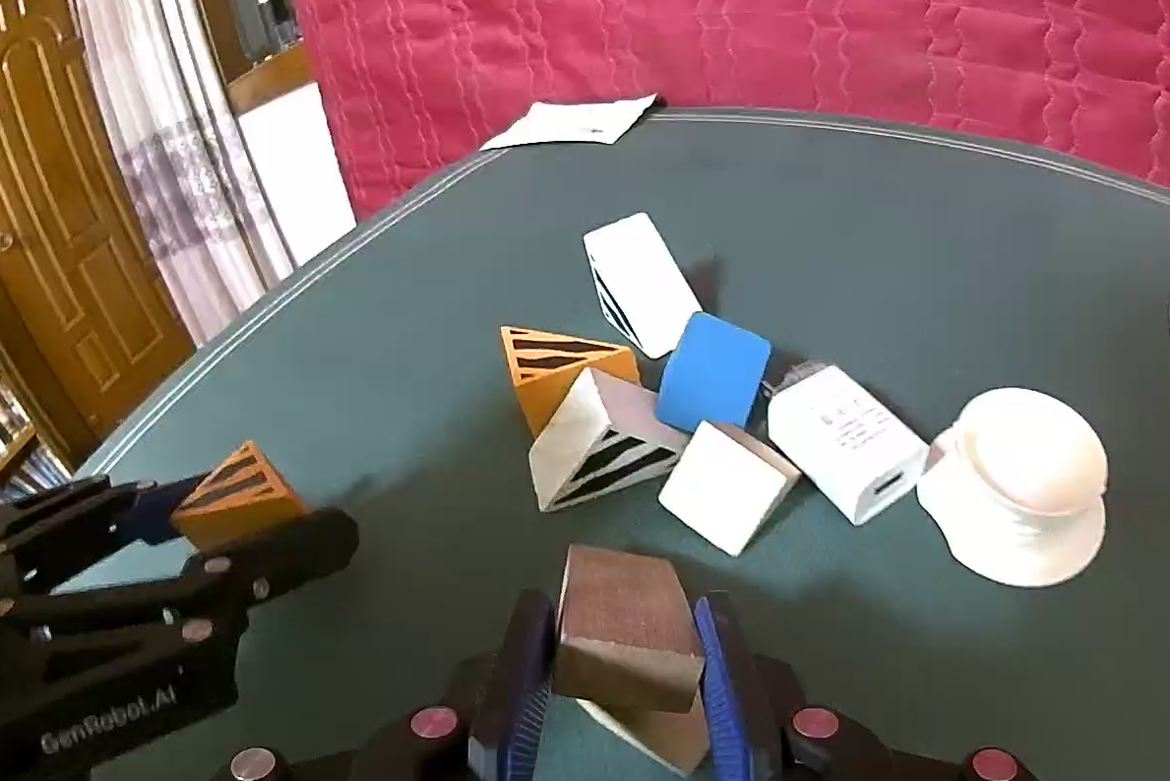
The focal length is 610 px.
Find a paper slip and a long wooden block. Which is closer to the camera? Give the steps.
Paper slip: pixel (549, 121), depth ≈ 51.4 cm
Long wooden block: pixel (544, 361), depth ≈ 19.9 cm
Compare the depths: 19.9 < 51.4
Closer: long wooden block
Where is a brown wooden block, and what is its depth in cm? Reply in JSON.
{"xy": [626, 627], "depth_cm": 10.7}
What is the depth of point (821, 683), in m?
0.14
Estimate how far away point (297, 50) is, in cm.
111.8
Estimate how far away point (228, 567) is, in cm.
12.0
